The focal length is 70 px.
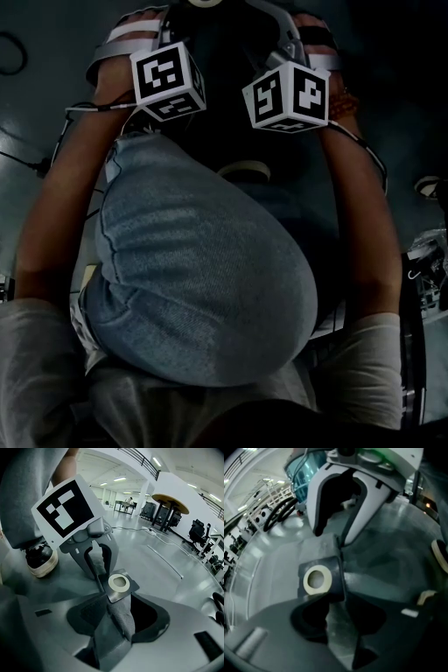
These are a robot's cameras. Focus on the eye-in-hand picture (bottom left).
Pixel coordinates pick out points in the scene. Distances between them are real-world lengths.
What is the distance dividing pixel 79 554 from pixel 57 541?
0.178 feet

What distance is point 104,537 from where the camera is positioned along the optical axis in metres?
0.147

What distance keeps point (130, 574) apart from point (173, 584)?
200mm

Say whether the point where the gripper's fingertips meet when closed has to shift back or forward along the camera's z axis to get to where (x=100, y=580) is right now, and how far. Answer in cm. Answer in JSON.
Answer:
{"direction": "forward", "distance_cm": 8.3}

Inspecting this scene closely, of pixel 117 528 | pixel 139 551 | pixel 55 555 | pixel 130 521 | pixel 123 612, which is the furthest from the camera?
pixel 130 521

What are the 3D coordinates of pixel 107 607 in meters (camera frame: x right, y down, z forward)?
(-0.012, 0.116, 0.140)

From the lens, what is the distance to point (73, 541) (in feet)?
0.423

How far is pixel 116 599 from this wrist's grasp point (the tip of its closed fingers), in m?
0.065

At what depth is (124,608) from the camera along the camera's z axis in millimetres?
139

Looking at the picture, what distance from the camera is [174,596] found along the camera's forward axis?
0.538ft

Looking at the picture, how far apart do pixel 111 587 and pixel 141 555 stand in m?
0.225

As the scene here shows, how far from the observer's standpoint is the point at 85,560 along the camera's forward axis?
0.153 metres

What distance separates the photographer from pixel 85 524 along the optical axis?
0.106 m

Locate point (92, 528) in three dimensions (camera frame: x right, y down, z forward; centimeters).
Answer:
(-3.8, -5.9, 11.5)

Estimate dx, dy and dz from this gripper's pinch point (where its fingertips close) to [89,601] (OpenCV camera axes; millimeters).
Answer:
(-23, -17, -53)

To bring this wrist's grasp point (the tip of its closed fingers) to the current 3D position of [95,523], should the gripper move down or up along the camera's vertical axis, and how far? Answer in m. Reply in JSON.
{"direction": "up", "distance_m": 0.122}

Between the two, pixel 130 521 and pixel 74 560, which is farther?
pixel 130 521

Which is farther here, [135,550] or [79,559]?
[135,550]

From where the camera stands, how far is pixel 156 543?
0.487 meters

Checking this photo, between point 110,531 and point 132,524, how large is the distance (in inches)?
33.61

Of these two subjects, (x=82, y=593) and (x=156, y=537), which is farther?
(x=156, y=537)

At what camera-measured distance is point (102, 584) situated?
0.181 meters

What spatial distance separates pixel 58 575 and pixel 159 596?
1.100 feet

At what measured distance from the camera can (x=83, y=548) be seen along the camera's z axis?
142 millimetres

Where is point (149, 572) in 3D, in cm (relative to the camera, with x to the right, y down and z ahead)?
(14.8, 5.2, 23.7)

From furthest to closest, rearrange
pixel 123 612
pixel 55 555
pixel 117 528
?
pixel 117 528, pixel 55 555, pixel 123 612

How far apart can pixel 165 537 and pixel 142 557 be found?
867mm
